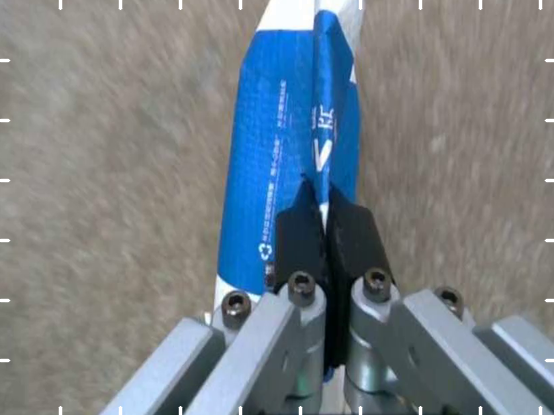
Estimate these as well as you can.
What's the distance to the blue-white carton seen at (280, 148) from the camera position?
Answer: Approx. 0.135 m.
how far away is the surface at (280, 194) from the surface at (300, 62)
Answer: Approx. 0.042 m.
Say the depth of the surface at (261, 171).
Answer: Approx. 0.136 m.
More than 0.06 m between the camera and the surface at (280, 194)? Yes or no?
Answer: Yes.
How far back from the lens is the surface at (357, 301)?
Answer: Approx. 0.091 m.
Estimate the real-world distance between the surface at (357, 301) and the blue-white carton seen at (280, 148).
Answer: Approx. 0.062 m.
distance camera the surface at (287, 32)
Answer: Approx. 0.138 m.
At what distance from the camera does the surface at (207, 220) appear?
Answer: Approx. 0.150 m.
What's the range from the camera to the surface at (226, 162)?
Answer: Approx. 0.156 m.
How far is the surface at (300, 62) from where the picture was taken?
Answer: Approx. 0.134 m.
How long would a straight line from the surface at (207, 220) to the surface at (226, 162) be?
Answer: Approx. 0.023 m.
